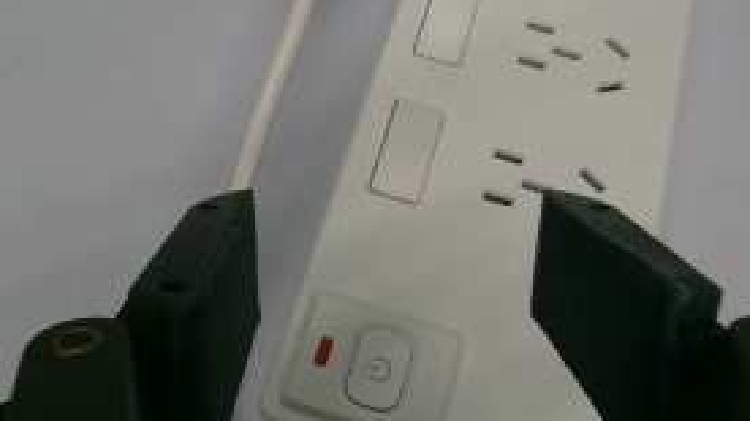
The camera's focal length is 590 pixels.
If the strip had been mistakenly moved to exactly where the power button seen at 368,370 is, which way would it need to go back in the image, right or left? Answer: right
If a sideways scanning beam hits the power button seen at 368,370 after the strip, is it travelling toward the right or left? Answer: left
